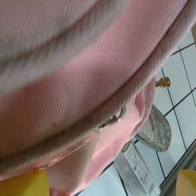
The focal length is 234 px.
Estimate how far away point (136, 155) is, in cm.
34.3
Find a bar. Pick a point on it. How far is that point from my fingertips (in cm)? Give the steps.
Where the fingertips would meet: at (111, 181), depth ≈ 9.4 cm
Bar: at (139, 169), depth ≈ 34.4 cm
Ahead = object depth − fingertip depth = 34.4 − 9.4 = 25.0 cm
Right of the fingertips ≈ 4.6 cm
Down from the fingertips ≈ 7.3 cm
Total distance = √(ahead² + right² + down²) = √(25.0² + 4.6² + 7.3²) = 26.4 cm
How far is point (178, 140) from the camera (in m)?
0.476
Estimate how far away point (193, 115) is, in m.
0.542
